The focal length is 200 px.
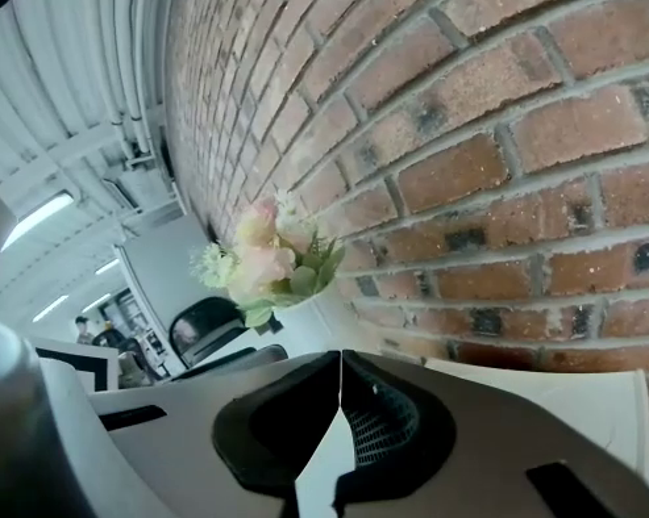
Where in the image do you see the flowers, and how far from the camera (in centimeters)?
(262, 250), 17.1 centimeters

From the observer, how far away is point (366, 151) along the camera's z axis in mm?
205

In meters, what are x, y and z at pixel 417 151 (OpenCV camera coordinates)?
(0.088, -0.103, 0.164)

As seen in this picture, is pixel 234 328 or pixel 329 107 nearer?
pixel 329 107

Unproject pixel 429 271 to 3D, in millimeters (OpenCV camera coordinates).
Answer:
(125, 15, 218)

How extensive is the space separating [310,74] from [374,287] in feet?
1.044

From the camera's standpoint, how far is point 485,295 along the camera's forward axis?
0.174 meters

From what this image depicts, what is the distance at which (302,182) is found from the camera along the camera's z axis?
31.9 centimetres

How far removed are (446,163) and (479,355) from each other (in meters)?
0.245

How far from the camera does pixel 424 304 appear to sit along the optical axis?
0.245m

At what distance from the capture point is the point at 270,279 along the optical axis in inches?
6.97

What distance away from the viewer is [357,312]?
1.252 feet

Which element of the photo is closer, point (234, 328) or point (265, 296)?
point (265, 296)

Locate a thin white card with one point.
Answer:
[321, 485]

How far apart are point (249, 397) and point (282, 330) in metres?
0.741

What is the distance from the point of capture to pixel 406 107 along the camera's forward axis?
5.85 inches

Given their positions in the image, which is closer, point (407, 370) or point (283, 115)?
point (407, 370)

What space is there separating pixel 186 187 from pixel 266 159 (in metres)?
1.675

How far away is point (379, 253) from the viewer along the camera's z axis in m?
0.265
